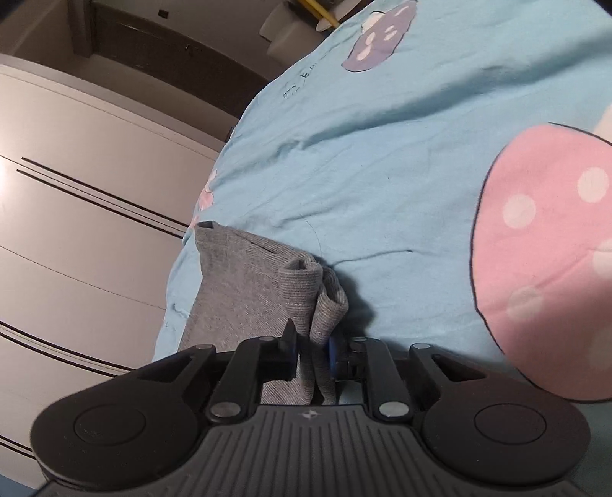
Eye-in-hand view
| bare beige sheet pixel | bare beige sheet not found |
